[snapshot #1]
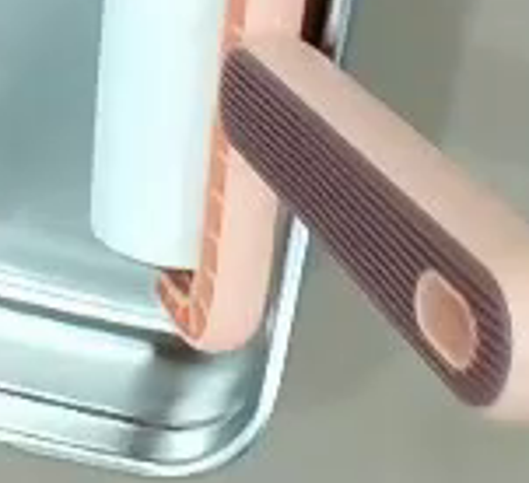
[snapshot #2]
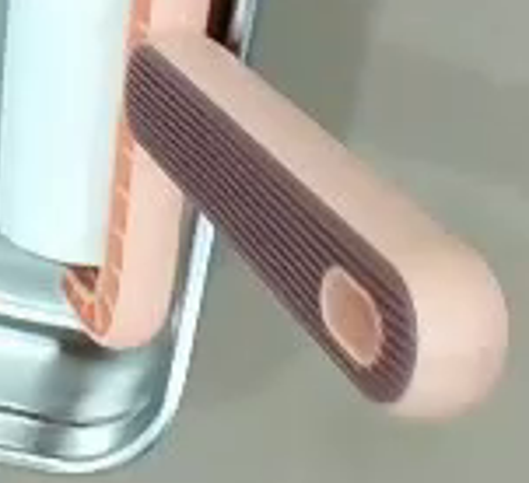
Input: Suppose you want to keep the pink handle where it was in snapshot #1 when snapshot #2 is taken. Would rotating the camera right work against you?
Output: Yes.
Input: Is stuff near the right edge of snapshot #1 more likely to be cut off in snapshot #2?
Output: No.
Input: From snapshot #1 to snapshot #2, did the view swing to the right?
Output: Yes.
